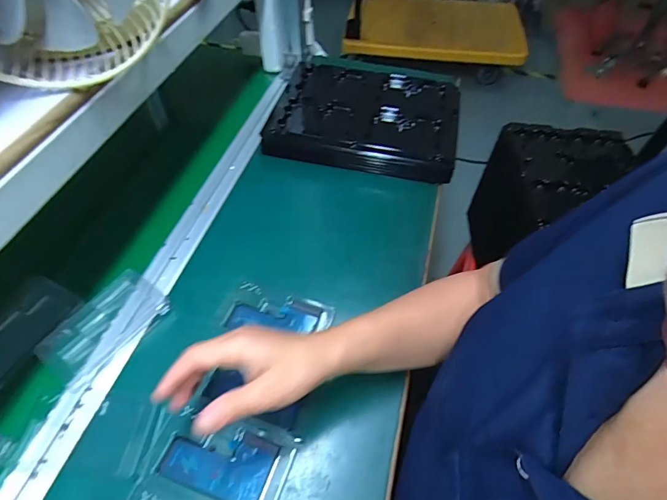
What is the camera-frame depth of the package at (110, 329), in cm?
46.3
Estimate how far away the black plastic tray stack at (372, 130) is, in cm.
68.8
